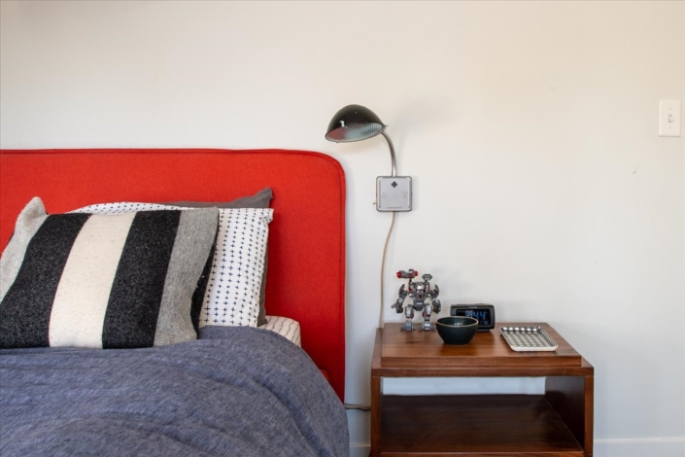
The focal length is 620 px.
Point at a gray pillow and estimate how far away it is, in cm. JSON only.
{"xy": [241, 203], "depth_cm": 184.3}
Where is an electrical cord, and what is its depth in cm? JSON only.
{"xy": [384, 269], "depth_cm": 197.1}
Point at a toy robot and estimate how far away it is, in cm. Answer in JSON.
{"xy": [418, 299], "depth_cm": 177.8}
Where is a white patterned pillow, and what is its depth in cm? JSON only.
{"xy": [225, 263], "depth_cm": 163.2}
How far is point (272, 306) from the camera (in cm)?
190.4
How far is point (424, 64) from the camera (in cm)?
194.0
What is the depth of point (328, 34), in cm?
194.4
